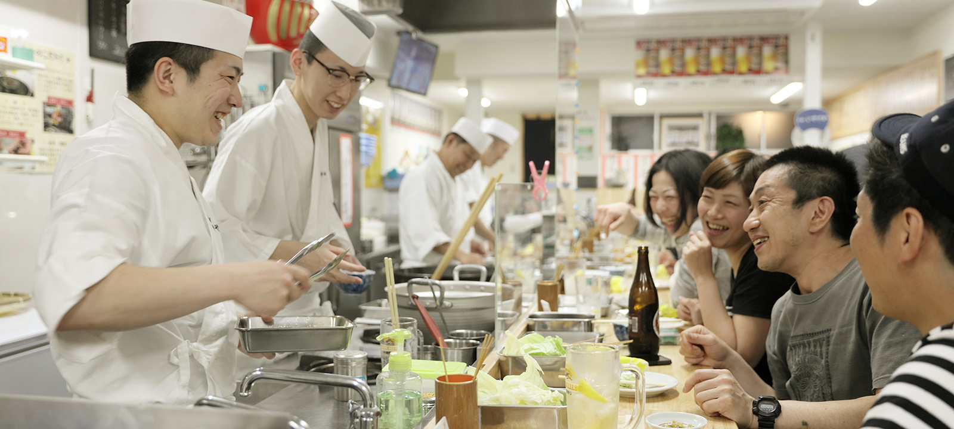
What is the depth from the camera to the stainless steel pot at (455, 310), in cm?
185.0
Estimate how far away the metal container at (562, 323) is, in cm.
204.7
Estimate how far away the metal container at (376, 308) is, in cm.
210.5
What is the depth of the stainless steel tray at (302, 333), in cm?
130.0
